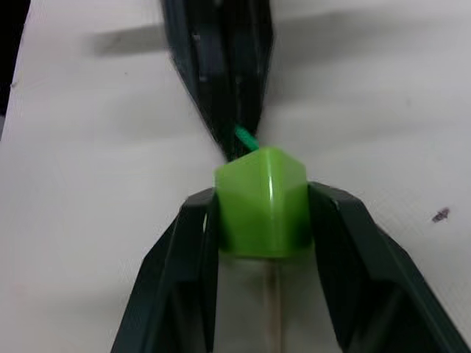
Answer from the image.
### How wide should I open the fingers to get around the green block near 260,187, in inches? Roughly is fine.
Somewhere near 1 in.

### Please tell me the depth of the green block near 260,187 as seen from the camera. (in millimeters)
78 mm from the camera.

